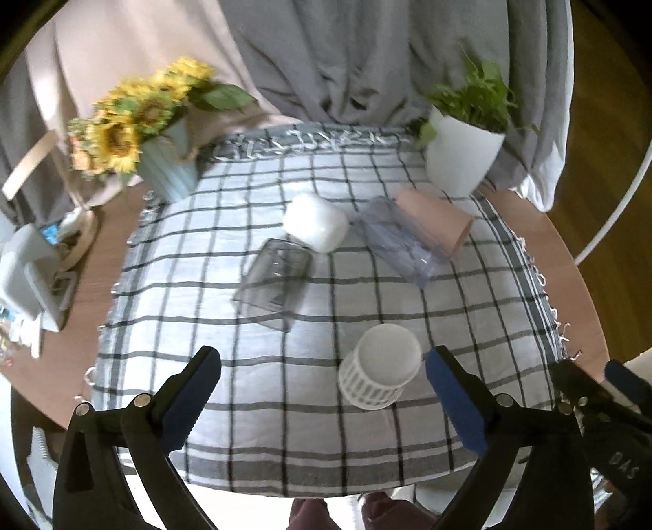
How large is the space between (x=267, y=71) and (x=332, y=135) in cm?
21.1

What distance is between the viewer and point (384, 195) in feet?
1.327

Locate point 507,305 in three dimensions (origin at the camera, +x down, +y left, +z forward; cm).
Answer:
(4.1, -26.3, 28.6)

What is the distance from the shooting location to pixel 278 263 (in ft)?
0.919

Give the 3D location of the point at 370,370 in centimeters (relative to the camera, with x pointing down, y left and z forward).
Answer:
(6.8, -3.5, 17.1)

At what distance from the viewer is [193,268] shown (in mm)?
335

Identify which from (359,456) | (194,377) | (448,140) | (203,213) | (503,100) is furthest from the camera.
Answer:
(203,213)

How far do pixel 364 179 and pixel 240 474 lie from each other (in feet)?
1.574

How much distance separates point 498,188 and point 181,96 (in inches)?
24.23

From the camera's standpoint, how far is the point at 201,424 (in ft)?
0.730

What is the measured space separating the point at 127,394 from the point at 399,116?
71.0cm

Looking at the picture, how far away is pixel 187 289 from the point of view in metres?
0.316

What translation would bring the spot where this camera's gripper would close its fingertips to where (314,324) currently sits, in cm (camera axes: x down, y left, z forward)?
(2.0, 0.9, 15.7)

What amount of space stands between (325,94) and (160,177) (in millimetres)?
355

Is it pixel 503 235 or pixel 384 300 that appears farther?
pixel 503 235

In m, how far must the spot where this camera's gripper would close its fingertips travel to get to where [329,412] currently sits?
0.148

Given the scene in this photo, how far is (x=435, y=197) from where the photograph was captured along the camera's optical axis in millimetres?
312

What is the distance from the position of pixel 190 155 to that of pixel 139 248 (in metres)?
0.193

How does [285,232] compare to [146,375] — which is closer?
[146,375]

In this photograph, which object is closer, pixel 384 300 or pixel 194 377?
pixel 194 377

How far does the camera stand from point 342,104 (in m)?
0.437

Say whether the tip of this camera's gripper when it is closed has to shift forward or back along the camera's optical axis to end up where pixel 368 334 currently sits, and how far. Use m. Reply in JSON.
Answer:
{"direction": "forward", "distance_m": 0.055}

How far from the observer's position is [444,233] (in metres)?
0.288

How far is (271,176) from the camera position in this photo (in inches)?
17.46

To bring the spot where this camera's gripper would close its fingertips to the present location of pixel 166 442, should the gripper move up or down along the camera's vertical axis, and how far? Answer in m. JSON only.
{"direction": "down", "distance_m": 0.017}

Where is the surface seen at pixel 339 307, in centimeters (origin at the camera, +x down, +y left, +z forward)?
(3.6, -2.0, 29.9)

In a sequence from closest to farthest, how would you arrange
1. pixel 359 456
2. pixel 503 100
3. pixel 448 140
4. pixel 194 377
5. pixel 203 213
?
pixel 194 377
pixel 359 456
pixel 503 100
pixel 448 140
pixel 203 213
